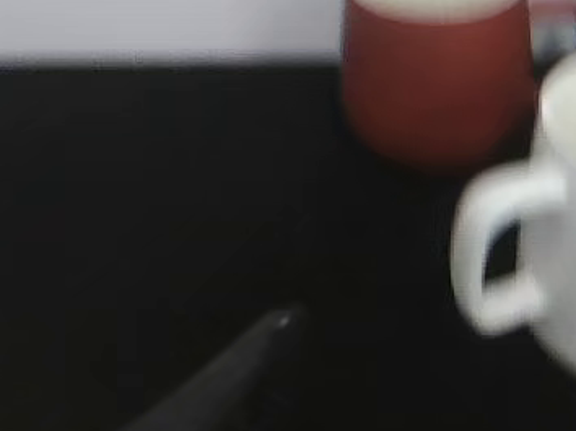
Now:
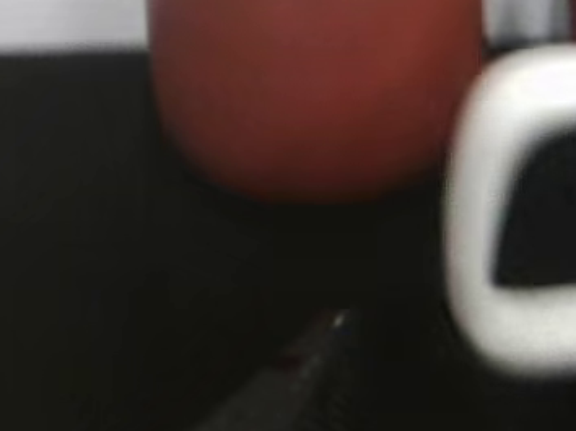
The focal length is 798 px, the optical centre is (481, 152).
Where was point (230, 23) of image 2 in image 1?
[386, 78]
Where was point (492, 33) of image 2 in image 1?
[537, 55]
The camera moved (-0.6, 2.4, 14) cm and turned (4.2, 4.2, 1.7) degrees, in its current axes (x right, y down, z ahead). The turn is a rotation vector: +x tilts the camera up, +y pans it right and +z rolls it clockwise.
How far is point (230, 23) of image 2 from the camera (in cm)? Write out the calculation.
Same point in image 1: (386, 78)
Lens distortion: small
Corrected for the turn = (386, 78) rotated by (-4.2, -4.2, -1.7) degrees = (325, 140)
Disparity in y = 140 − 23 = 117 px
Pixels from centre = 140 − 152 = -12 px
Depth = (focal length × move down − pixels from centre × move ahead) / disparity = (798 × 2.4 − (-12) × 14) / 117 = (1915.2 − (-168)) / 117 = 2083.2 / 117 = 17.8 cm
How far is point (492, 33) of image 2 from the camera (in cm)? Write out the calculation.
Same point in image 1: (537, 55)
Lens distortion: small
Corrected for the turn = (537, 55) rotated by (-4.2, -4.2, -1.7) degrees = (476, 113)
Disparity in y = 113 − 33 = 80 px
Pixels from centre = 113 − 152 = -39 px
Depth = (focal length × move down − pixels from centre × move ahead) / disparity = (798 × 2.4 − (-39) × 14) / 80 = (1915.2 − (-546)) / 80 = 2461.2 / 80 = 30.8 cm
